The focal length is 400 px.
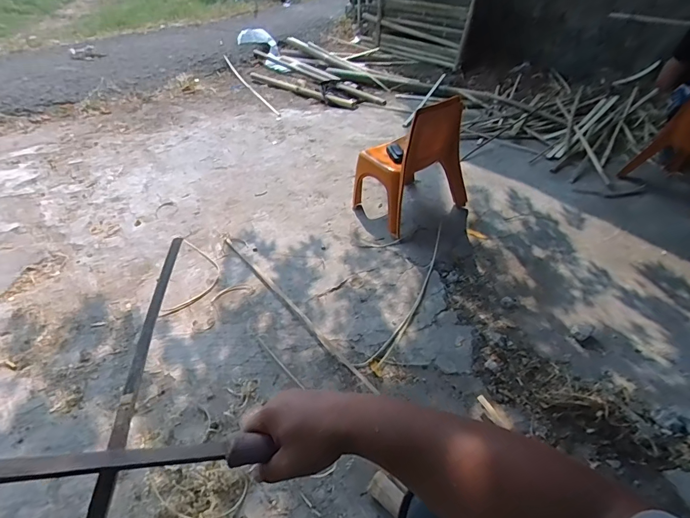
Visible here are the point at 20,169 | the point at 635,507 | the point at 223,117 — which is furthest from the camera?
the point at 223,117

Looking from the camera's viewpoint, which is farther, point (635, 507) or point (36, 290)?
point (36, 290)

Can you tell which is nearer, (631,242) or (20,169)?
(631,242)

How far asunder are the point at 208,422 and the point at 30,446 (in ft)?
1.24

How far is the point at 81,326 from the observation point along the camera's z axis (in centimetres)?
114.3

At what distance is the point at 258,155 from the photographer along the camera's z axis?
211.0 centimetres

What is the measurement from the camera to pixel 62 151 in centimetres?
223.1

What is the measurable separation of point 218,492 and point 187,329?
0.47 m

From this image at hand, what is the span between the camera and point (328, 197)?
1.77 meters

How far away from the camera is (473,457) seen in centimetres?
34.4

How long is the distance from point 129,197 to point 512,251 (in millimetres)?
1599

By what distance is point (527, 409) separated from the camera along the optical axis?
994 millimetres

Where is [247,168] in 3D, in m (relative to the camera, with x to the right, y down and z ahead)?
(-0.486, -0.451, 2.000)

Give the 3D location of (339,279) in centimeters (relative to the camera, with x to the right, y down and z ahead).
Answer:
(-1.9, 6.7, 131.7)

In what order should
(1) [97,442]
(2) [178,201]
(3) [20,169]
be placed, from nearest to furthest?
(1) [97,442]
(2) [178,201]
(3) [20,169]

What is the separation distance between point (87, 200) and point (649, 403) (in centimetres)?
213.7

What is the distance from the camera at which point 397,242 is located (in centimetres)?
147.2

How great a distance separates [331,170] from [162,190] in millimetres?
778

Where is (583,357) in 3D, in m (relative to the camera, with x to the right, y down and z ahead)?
(0.681, 0.281, 1.151)

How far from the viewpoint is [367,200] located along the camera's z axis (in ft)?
5.82

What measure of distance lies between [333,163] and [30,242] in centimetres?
130.3

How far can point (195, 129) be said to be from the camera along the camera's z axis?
2451 mm

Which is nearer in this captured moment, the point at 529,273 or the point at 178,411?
the point at 178,411
